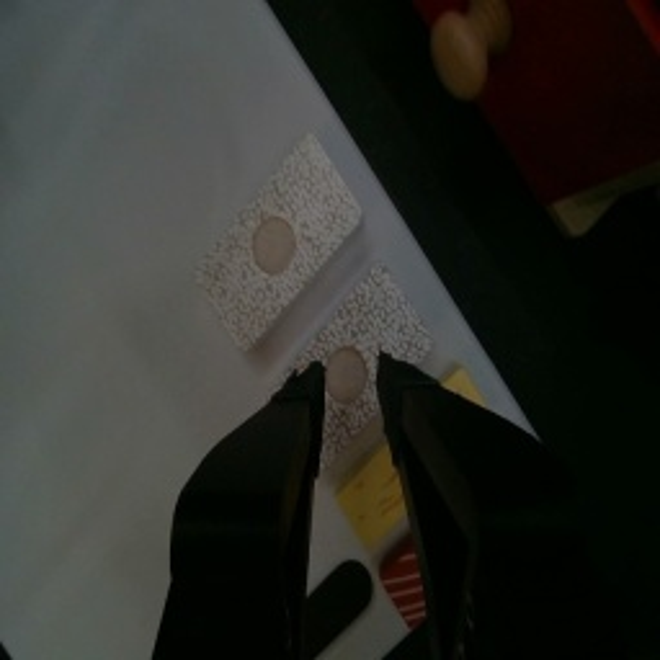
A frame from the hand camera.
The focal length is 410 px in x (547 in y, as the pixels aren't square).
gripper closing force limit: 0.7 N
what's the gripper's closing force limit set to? 0.7 N
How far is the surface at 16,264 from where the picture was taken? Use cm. Somewhere near 20.4cm.
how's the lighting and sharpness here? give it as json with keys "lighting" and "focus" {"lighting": "dim", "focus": "slightly soft"}
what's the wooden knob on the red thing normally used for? it's normally used as a handle to grab and pull or lift the thing it's attached to.
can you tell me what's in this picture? a dim view past two dark gripper fingers shows two white speckled blocks with pinkish round spots, plus yellow and red striped pieces, on a pale surface, with a dark red object with a wooden knob off to the side.
